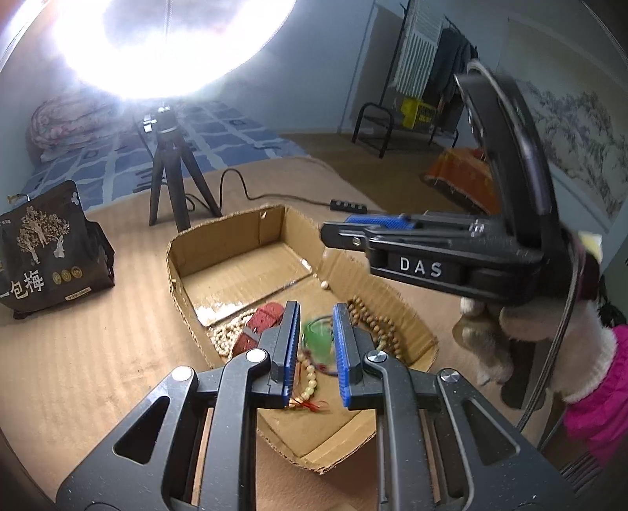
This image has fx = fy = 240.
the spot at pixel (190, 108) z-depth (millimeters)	949
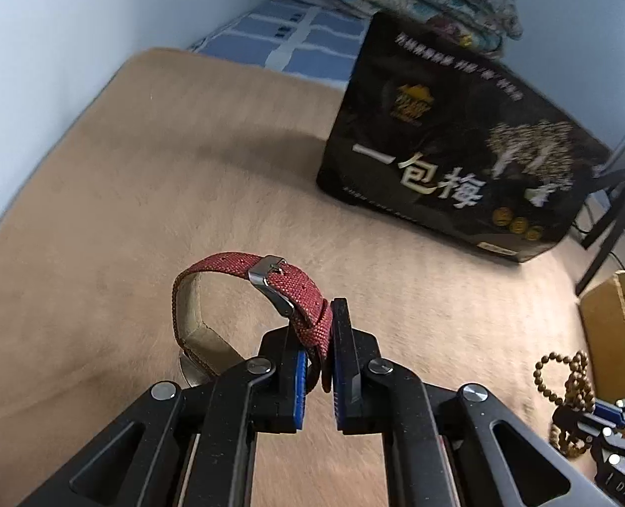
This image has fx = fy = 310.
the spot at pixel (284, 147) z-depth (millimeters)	265
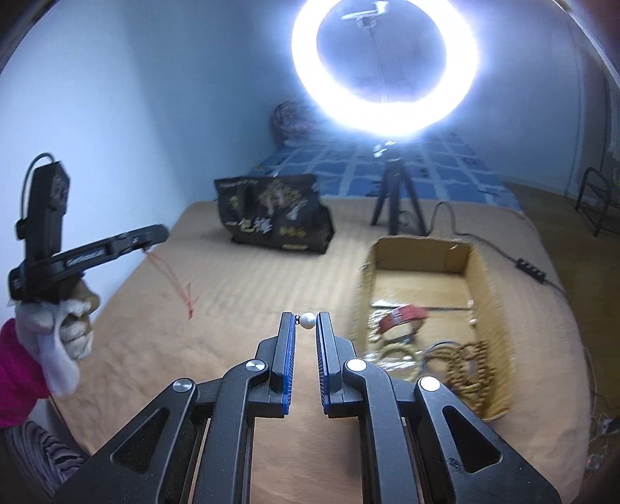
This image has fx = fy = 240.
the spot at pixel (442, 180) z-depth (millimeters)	626
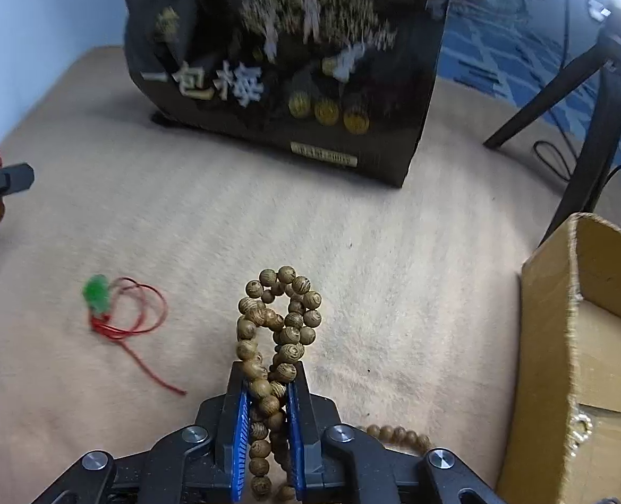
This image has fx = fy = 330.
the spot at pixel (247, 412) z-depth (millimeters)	95
